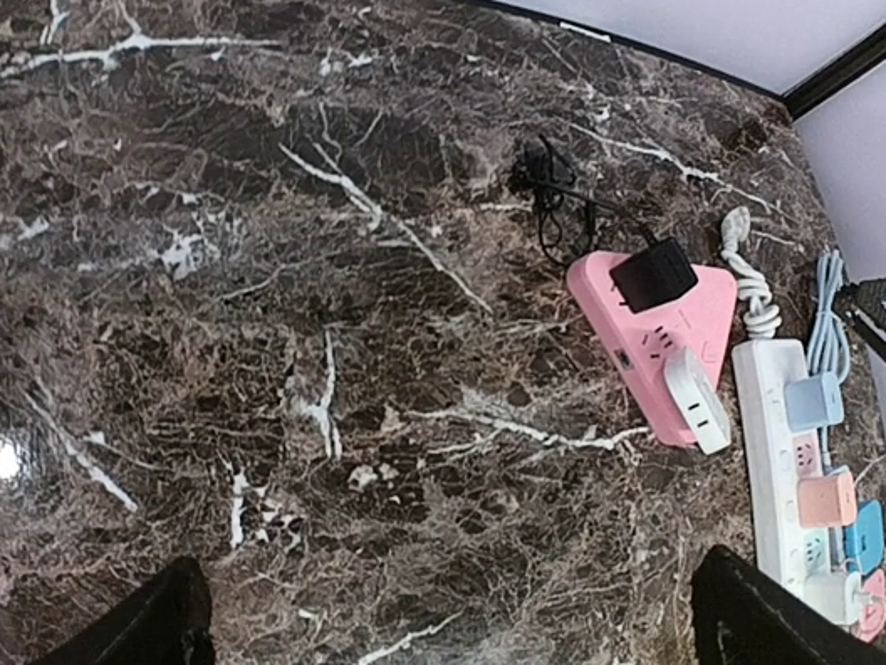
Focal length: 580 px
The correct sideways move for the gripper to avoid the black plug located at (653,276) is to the left.
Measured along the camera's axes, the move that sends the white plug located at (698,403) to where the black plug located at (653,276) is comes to 0.024 meters left, 0.076 meters up and 0.021 meters forward.
